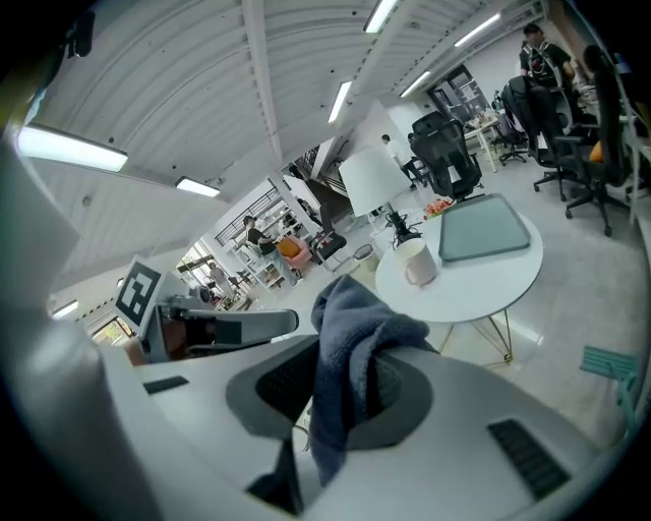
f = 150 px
Query: the depth at the blue cloth in feet?
Result: Approximately 0.3 ft.
